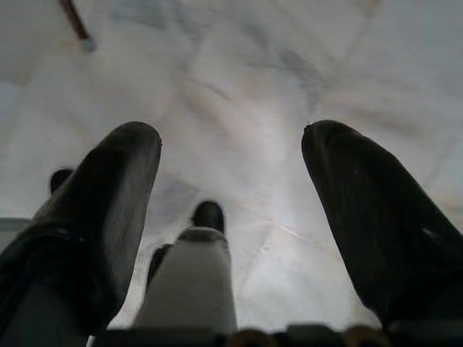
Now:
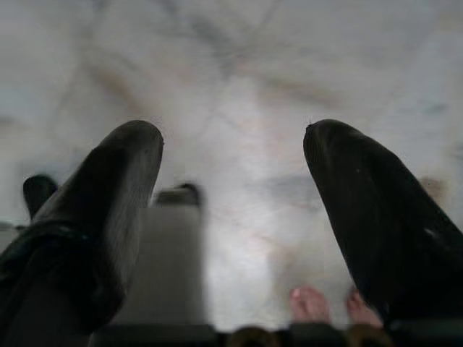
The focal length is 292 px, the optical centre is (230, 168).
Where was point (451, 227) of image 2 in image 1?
on the gripper
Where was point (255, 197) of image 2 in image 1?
hidden
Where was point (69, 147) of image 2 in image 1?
[162, 172]
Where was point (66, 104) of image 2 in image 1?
[160, 131]
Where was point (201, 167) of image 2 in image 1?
[286, 192]
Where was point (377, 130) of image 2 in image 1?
[452, 158]
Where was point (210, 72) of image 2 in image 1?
[297, 102]
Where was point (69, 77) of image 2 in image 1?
[164, 105]
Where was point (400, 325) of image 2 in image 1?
on the gripper
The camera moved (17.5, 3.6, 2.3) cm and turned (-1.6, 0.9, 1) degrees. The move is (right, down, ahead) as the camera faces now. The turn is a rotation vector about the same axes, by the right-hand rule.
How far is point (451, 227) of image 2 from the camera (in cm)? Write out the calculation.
Same point in image 1: it moves with the camera, so can't triangulate
Depth ≈ 6.1 cm
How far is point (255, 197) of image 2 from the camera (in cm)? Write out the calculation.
Same point in image 1: hidden, so can't triangulate
Depth ≈ 63.3 cm
